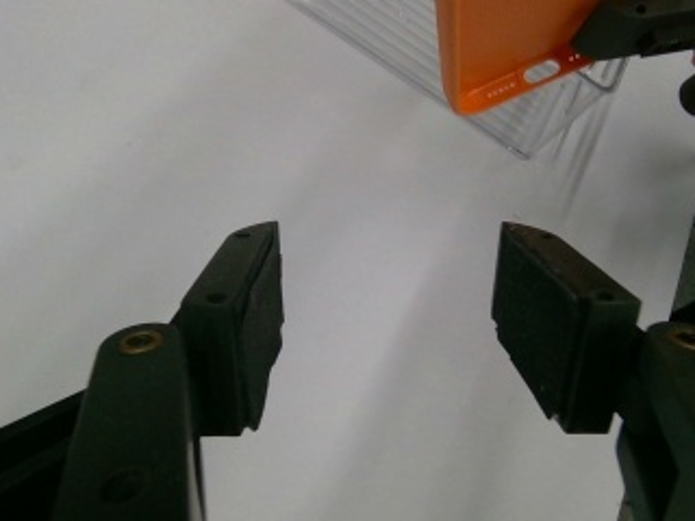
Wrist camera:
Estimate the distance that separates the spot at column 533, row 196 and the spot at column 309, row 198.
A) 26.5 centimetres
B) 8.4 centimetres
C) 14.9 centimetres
C
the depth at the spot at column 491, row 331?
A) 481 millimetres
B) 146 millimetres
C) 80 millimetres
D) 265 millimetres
D
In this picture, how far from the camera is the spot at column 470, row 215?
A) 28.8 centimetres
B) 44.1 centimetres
A
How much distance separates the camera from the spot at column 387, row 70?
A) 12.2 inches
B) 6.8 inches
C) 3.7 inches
A
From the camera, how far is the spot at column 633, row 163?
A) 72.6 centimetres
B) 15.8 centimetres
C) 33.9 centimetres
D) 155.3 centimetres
C
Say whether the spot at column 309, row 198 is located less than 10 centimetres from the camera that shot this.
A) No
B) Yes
A
